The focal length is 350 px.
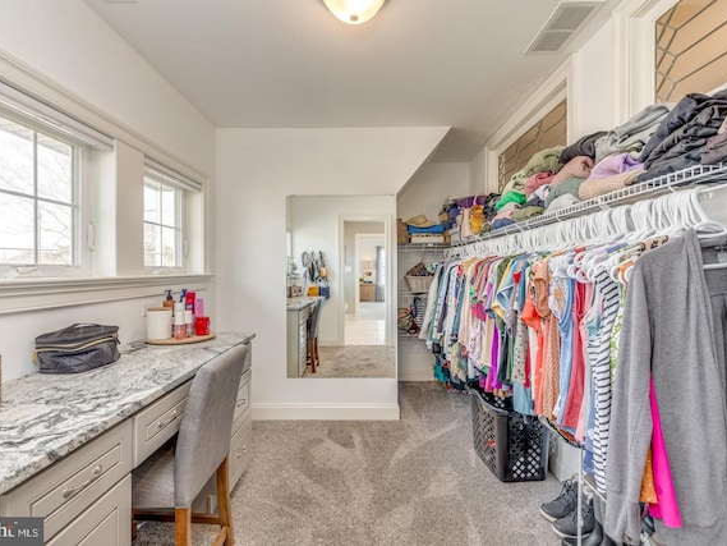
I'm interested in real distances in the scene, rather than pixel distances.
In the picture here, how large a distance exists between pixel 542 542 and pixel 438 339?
129cm

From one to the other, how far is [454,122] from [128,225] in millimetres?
2448

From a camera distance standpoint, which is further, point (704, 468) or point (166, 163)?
point (166, 163)

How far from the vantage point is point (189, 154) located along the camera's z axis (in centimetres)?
258

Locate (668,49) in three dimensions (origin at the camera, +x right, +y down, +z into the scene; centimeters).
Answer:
(133, -97, 152)

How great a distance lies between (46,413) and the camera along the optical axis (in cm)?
103

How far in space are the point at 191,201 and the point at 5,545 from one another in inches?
97.7

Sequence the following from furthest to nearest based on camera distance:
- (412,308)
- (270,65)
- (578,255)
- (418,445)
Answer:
(412,308)
(418,445)
(270,65)
(578,255)

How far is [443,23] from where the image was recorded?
173 cm

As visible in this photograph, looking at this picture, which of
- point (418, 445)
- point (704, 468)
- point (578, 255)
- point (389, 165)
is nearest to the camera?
point (704, 468)

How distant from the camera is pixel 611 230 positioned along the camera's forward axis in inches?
52.9

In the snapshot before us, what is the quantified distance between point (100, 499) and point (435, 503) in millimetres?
1574

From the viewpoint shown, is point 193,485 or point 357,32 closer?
point 193,485

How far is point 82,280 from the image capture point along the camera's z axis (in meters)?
1.58

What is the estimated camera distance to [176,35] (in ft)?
6.02

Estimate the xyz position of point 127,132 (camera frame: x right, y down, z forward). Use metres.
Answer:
(-1.27, -0.76, 1.89)

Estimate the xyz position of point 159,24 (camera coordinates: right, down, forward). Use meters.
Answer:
(-1.02, -1.24, 1.76)

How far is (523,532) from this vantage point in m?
1.70

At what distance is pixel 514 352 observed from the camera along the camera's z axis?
1.65 m

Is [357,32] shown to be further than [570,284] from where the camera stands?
Yes

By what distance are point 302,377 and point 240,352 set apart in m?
1.55

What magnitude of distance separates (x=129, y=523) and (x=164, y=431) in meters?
0.29

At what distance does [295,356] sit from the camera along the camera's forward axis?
303cm
